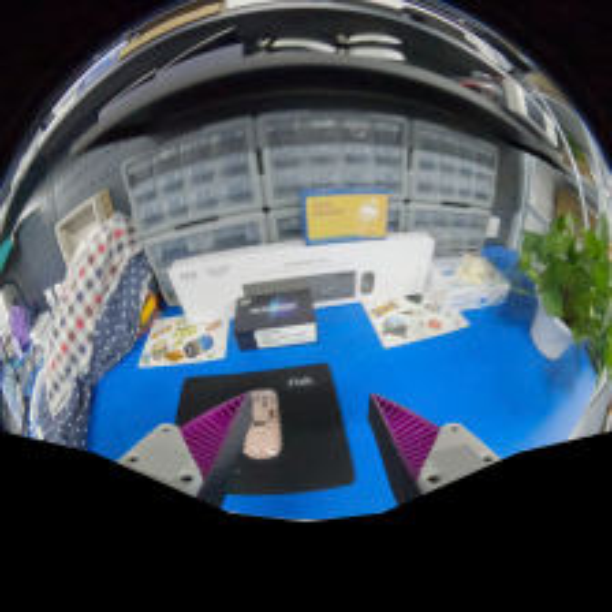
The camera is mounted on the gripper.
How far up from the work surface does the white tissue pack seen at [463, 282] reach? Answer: Its top is 10.0 centimetres up.
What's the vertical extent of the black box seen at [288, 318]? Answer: Its top is 5.7 centimetres up.
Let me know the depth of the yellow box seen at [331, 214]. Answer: It's roughly 38.4 centimetres from the lens.
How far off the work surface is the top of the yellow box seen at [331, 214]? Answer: Its top is 23.5 centimetres up.
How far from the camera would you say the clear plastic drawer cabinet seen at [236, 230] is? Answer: Looks like 44.5 centimetres.
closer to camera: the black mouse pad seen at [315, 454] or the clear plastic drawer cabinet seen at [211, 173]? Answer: The black mouse pad is closer.
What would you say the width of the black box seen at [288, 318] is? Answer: 9.2 centimetres or so.
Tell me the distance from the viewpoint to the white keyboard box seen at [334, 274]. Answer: 45.7 centimetres or so.
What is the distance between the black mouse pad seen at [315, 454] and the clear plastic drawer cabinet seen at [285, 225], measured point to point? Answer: About 39.9 centimetres apart.
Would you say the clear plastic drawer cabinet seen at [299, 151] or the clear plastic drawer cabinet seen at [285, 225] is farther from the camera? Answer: the clear plastic drawer cabinet seen at [285, 225]
